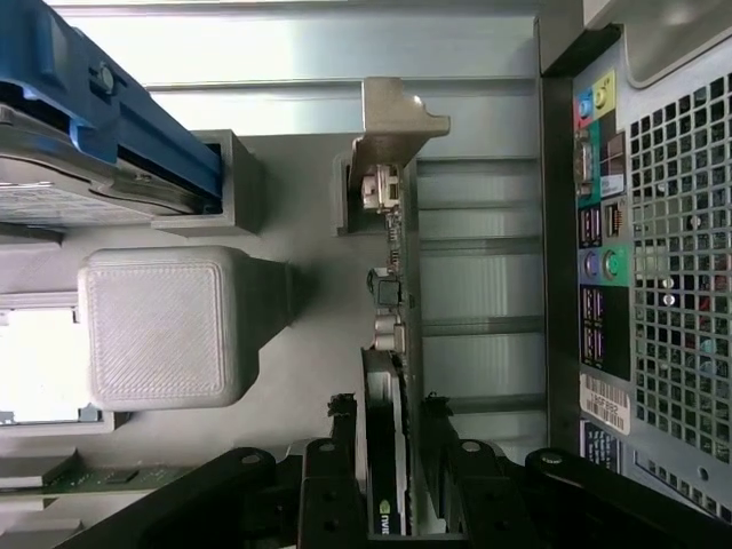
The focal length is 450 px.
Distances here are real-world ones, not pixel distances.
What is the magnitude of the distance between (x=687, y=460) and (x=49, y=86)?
195 millimetres

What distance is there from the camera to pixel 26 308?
0.660ft

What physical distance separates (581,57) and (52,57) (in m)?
0.192

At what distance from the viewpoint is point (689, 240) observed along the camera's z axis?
142 mm

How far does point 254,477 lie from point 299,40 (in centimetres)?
20.3

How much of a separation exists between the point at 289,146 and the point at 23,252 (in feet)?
0.447

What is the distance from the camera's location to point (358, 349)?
21.9 cm

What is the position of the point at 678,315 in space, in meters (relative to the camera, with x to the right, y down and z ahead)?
(0.104, 0.012, 0.147)

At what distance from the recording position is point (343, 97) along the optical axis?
221 millimetres

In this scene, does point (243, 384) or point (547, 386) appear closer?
point (243, 384)

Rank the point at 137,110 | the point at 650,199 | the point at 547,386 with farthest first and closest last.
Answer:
the point at 547,386 > the point at 650,199 > the point at 137,110

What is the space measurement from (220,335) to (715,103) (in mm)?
150

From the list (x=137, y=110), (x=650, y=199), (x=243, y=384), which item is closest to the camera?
(x=243, y=384)

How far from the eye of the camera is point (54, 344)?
7.85 inches

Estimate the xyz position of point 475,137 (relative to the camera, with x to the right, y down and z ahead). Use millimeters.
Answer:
(55, -70, 222)

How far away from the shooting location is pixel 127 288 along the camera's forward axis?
0.076 meters

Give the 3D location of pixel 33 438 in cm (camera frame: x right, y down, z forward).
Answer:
(-15.7, 7.5, 21.1)

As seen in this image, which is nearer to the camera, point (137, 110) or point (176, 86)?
point (137, 110)

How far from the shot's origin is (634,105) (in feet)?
0.541

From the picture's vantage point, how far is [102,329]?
76 millimetres

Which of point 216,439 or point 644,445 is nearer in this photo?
point 644,445

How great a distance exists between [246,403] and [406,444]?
10.7 centimetres

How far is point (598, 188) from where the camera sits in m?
0.189
